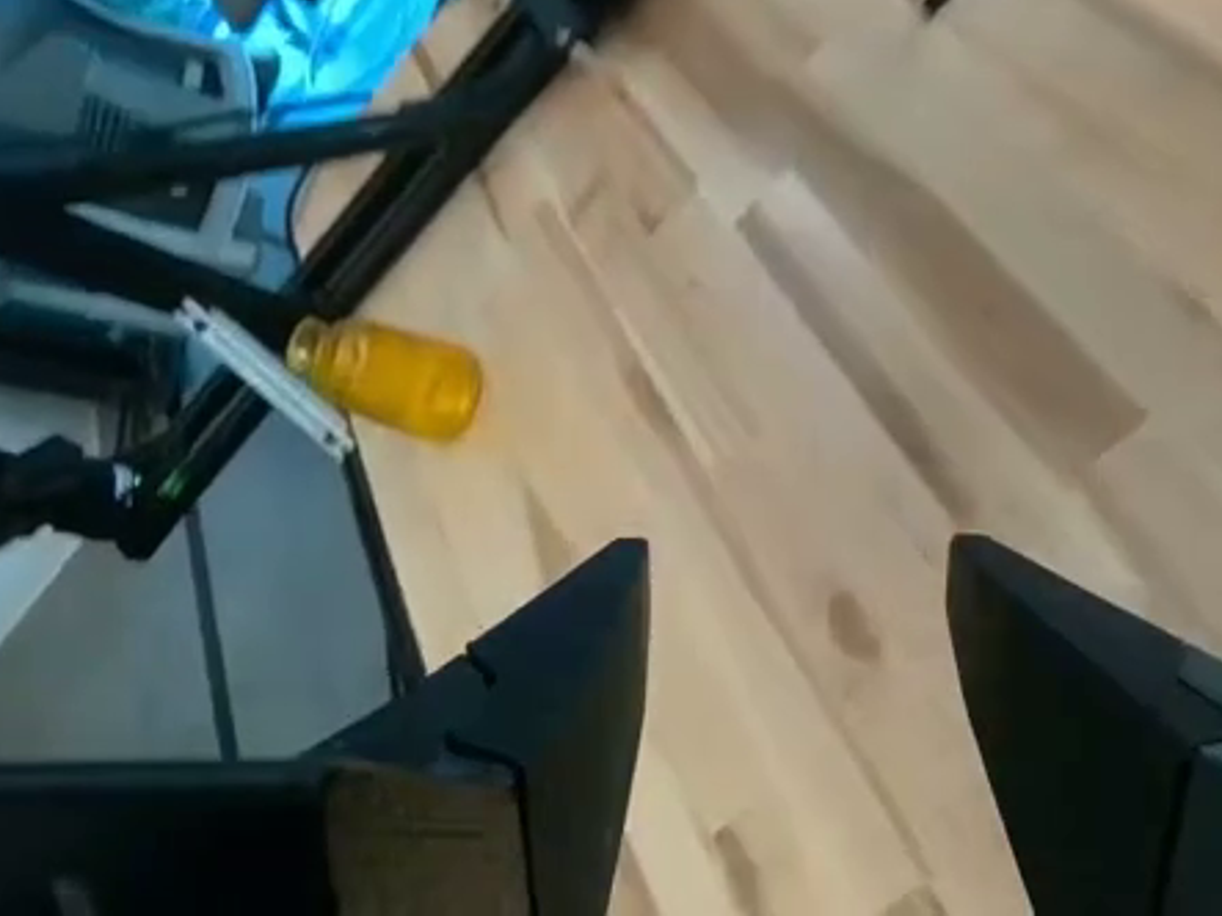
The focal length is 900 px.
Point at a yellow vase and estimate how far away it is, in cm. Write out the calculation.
Location: (401, 376)
Edge pixels: (289, 341), (478, 404)
Span in the image = √((478 − 289)² + (404 − 341)²) = 199 px
Actual span ≈ 11.6 cm
Distance from the camera = focal length × actual span / span in the image = 900 × 11.6 / 199 = 52.5 cm
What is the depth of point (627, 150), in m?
0.57
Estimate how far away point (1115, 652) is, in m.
0.07
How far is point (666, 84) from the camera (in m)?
0.56
